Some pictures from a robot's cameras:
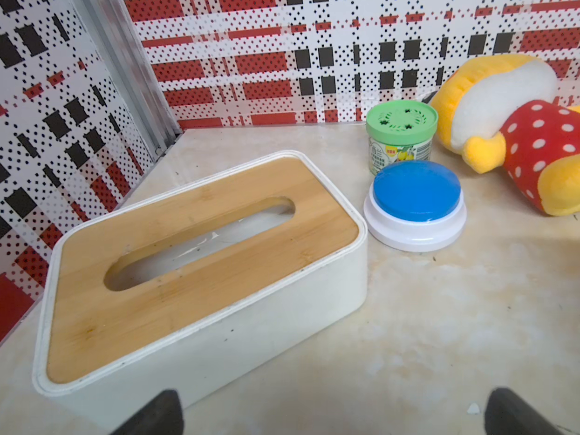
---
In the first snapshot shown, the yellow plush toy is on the right.
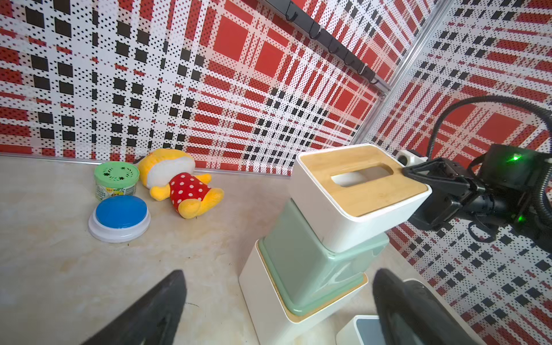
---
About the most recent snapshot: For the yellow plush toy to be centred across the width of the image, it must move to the right.
